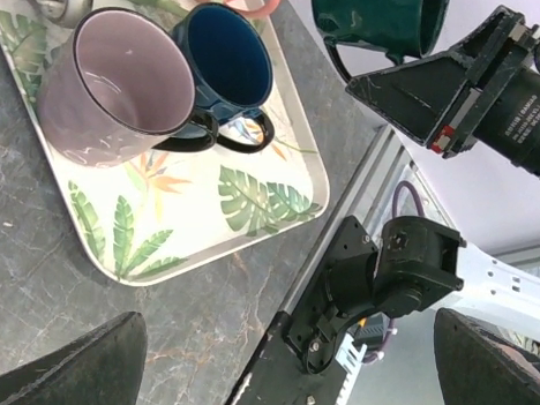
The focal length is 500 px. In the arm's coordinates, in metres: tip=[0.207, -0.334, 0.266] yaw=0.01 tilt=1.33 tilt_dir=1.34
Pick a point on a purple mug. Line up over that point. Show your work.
Purple mug: at (111, 88)
Where the gripper would land: (18, 383)
Error right in the picture ~ 0.023 m
Error up in the picture ~ 0.232 m
Picture right, in the arm's axes = (cos(yaw), sin(yaw)) = (cos(0.01), sin(0.01)) = (1.000, 0.010)
Picture up, in the arm's axes = (-sin(yaw), cos(yaw)) = (-0.010, 1.000)
Move = error right * picture right + error up * picture up = 0.023 * (1.000, 0.010) + 0.232 * (-0.010, 1.000) = (0.021, 0.232) m
New position = tip + move = (0.207, -0.334) + (0.021, 0.232) = (0.228, -0.102) m
Length of the move = sqrt(0.021**2 + 0.232**2) = 0.233 m
Lined up before the move (within 0.02 m)? 0.233 >= 0.02, so no
